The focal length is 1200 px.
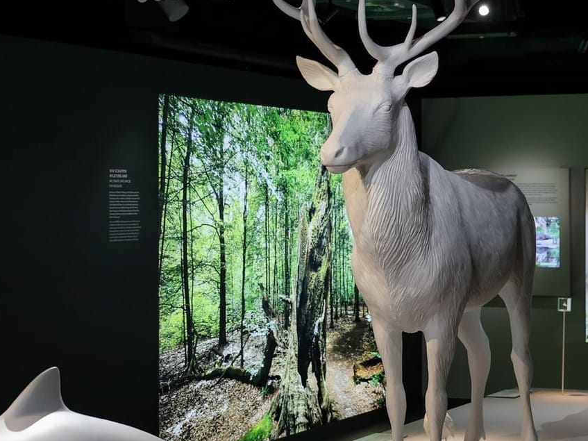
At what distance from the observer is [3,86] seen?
19.4 feet

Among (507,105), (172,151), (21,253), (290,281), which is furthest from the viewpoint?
(507,105)

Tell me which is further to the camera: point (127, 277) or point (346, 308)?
point (346, 308)

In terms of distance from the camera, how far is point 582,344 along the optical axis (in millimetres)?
9867

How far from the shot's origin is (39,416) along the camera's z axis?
2.25m

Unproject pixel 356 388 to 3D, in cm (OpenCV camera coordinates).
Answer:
(49, 131, 930)

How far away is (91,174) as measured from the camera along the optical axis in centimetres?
647

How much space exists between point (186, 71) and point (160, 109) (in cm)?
40

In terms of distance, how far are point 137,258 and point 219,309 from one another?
3.16 ft

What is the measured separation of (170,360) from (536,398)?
225 centimetres

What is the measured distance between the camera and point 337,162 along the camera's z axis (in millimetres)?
3795

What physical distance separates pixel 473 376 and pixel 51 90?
8.79 ft

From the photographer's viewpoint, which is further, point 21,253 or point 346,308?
point 346,308

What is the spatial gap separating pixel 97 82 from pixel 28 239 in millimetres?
1043

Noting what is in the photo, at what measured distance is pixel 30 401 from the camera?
7.40ft

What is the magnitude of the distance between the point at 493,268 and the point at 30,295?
2532 mm

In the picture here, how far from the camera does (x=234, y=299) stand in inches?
305

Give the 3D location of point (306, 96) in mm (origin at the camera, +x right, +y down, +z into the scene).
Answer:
(92, -912, 8829)

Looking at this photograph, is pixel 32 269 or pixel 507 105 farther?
pixel 507 105

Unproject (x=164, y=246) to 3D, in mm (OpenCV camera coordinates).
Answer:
(-762, 155, 7039)

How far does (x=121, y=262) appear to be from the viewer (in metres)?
6.67

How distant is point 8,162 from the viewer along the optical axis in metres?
5.91

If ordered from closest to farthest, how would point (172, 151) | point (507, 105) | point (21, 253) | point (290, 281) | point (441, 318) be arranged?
point (441, 318) < point (21, 253) < point (172, 151) < point (290, 281) < point (507, 105)
